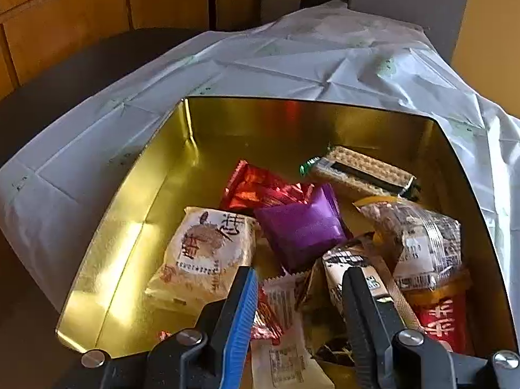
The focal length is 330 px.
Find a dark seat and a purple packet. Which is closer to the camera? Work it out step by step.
Dark seat: pixel (72, 73), depth: about 51.1 cm
Purple packet: pixel (299, 231), depth: about 23.2 cm
Depths: 23.2 < 51.1
Answer: purple packet
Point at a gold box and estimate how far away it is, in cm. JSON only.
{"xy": [187, 164], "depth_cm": 32.2}
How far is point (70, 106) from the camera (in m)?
0.41
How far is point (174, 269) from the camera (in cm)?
21.2
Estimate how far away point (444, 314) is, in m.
0.19
